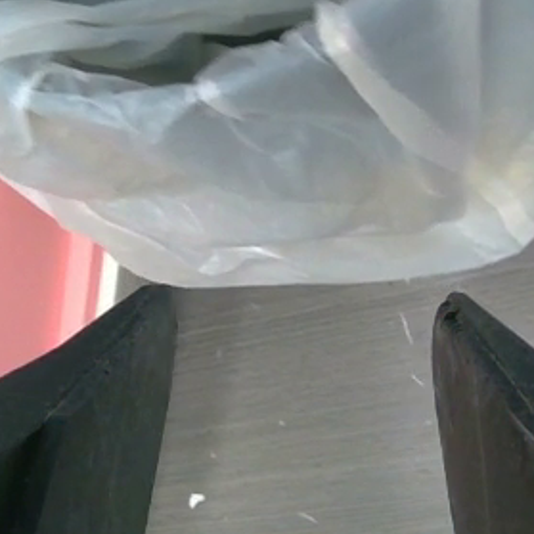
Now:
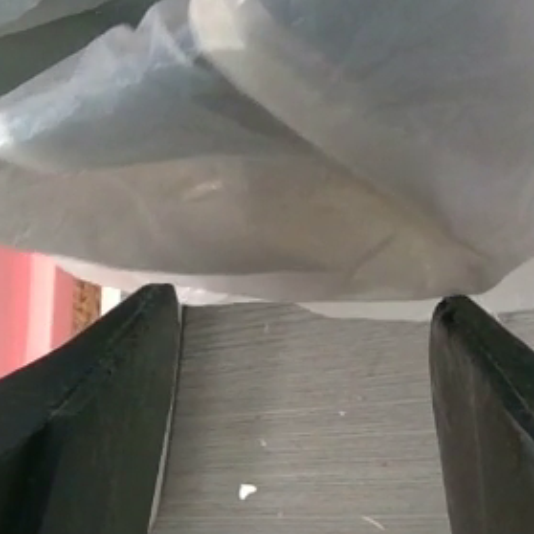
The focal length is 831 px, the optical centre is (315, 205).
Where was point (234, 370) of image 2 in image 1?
[189, 392]
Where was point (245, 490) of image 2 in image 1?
[195, 500]
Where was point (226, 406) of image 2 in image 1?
[181, 424]
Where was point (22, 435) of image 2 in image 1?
on the gripper
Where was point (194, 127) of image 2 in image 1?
[308, 91]
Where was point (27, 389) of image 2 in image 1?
on the gripper
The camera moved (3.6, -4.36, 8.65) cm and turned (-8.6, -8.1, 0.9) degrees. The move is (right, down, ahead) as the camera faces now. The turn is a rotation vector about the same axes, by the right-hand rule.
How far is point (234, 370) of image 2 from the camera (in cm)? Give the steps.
Same point in image 1: (189, 392)
Lens distortion: small
Without the rotation = (189, 392) rotated by (8.6, 8.1, -0.9) degrees = (311, 264)
Disparity in y = 264 - 370 = -106 px
Pixels from centre = 264 - 205 = 59 px
Depth = (focal length * move down - pixels from centre * move ahead) / disparity = (831 * (-4.36) - 59 * 8.65) / (-106) = (-3623.16 - 510.35) / (-106) = -4133.51 / (-106) = 39.0 cm
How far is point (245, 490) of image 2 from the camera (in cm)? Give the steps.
Same point in image 1: (195, 500)
Lens distortion: small
Without the rotation = (195, 500) rotated by (8.6, 8.1, -0.9) degrees = (319, 364)
Disparity in y = 364 - 490 = -126 px
Pixels from centre = 364 - 205 = 159 px
Depth = (focal length * move down - pixels from centre * move ahead) / disparity = (831 * (-4.36) - 159 * 8.65) / (-126) = (-3623.16 - 1375.35) / (-126) = -4998.51 / (-126) = 39.7 cm
